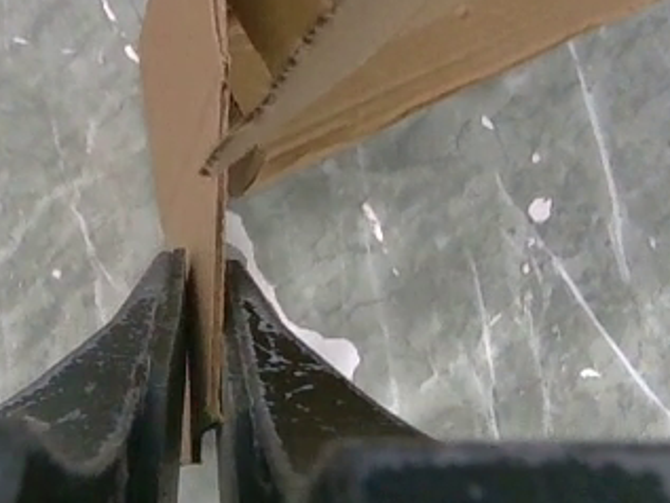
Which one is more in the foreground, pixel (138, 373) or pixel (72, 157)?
Pixel (138, 373).
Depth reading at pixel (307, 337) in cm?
21.3 cm.
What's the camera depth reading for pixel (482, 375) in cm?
23.0 cm.
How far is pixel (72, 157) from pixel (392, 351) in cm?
9.5 cm.
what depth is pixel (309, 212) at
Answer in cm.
21.9 cm.
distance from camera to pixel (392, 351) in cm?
22.1 cm.
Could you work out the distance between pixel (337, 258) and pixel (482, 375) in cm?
5.0 cm.
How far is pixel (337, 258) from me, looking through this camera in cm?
22.0 cm.
